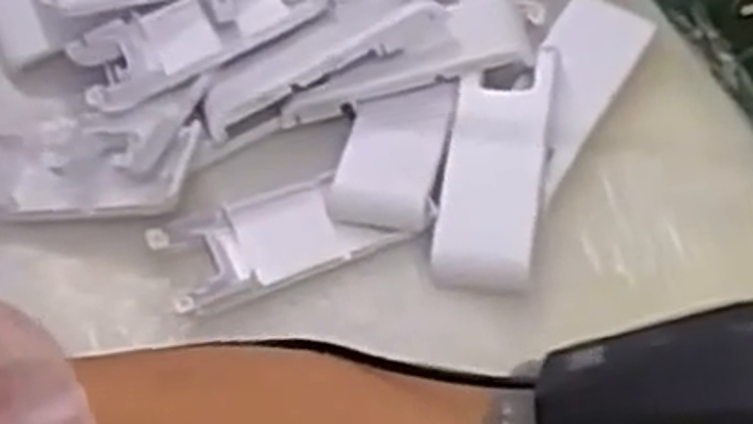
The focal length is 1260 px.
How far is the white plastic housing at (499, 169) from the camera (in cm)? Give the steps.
Opposite edges: (539, 49), (505, 292)
Actual span: about 9.6 cm
Apparent span = sqrt((539 - 505)^2 + (292 - 49)^2) = 245 px
Distance from the camera = focal length * actual span / apparent span = 1260 * 9.6 / 245 = 49.4 cm
